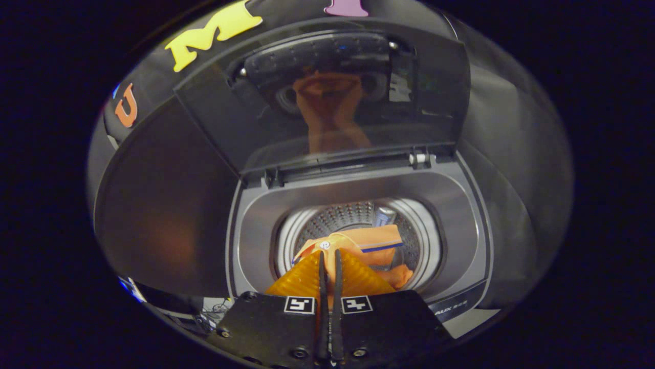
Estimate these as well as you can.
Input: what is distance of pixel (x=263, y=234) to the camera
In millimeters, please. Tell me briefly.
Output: The distance between the lens and pixel (x=263, y=234) is 230 mm.
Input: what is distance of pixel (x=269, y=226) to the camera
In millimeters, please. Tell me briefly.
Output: The distance between the lens and pixel (x=269, y=226) is 242 mm.
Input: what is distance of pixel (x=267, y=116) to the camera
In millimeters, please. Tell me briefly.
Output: The distance between the lens and pixel (x=267, y=116) is 194 mm.
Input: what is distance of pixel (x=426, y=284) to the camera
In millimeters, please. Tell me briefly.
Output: The distance between the lens and pixel (x=426, y=284) is 141 mm.
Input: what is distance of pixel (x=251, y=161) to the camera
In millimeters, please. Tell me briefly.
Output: The distance between the lens and pixel (x=251, y=161) is 255 mm.
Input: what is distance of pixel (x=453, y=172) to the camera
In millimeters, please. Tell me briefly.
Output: The distance between the lens and pixel (x=453, y=172) is 187 mm.
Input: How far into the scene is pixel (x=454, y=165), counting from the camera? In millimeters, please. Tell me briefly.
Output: From the viewpoint of this photo, pixel (x=454, y=165) is 192 mm away.
